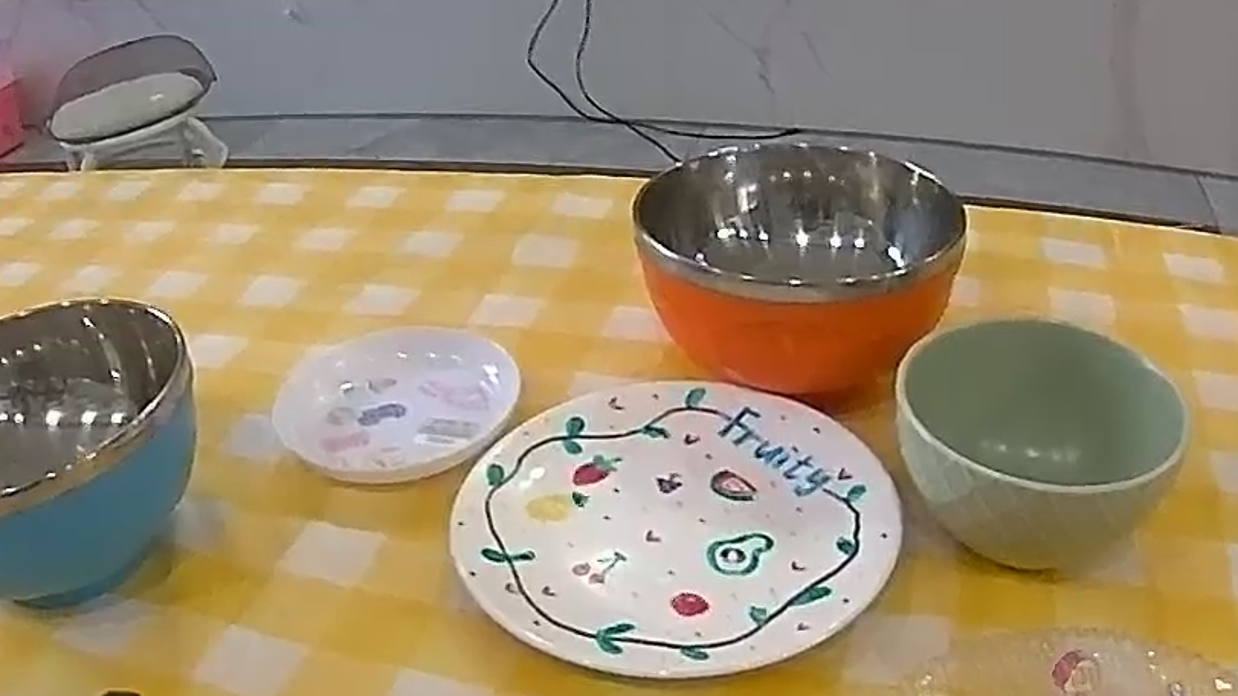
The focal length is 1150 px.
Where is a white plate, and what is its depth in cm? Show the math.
Position in the image: (654, 533)
Endpoints: (449, 530), (901, 530)
Span in the image = 901 - 449 = 452 px
Physical span ≈ 14.3 cm
Distance from the camera = focal length * physical span / span in the image = 1150 * 14.3 / 452 = 36.4 cm
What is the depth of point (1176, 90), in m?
1.42
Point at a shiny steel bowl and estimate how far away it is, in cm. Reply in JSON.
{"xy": [77, 490], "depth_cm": 32.4}
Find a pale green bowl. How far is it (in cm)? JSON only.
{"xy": [1044, 435], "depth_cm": 36.2}
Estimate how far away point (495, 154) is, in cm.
171.5
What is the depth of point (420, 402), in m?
0.45
